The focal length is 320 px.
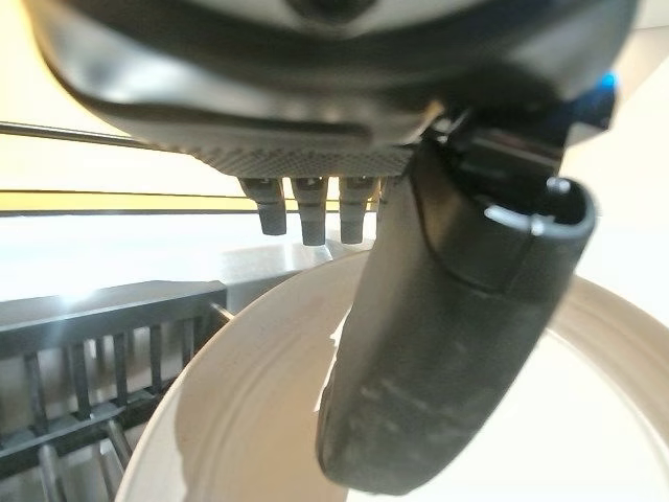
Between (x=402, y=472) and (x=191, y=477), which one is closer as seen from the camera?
(x=402, y=472)

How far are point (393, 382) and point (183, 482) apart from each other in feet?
0.317

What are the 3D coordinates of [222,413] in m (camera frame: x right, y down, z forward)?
(-0.045, 0.054, 0.115)

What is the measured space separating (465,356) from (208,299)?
0.753 ft

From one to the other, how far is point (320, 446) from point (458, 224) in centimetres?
7.2

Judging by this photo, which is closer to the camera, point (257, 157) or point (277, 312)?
point (257, 157)

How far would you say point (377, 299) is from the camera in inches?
2.59

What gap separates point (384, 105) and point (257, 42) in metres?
0.020

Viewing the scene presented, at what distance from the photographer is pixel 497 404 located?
0.062 meters

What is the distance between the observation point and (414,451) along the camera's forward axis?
0.227ft

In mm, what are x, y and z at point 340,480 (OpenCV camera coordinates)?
(-2, 56, 83)

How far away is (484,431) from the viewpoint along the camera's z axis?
119 millimetres

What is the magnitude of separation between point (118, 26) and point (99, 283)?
9.09 inches

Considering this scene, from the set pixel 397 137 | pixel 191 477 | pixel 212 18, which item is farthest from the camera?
pixel 191 477

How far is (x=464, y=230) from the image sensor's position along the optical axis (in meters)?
0.048

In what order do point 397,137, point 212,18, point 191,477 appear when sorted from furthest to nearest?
point 191,477 > point 397,137 > point 212,18

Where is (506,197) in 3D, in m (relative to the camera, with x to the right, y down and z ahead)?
(0.026, -0.011, 0.052)

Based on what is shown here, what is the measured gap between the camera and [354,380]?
0.069 meters

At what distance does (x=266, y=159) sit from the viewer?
7.3 centimetres

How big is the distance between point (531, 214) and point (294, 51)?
0.043 m

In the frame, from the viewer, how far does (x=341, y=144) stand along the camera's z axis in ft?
0.209

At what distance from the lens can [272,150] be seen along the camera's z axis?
0.221 feet

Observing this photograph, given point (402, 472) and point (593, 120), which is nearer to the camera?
point (593, 120)
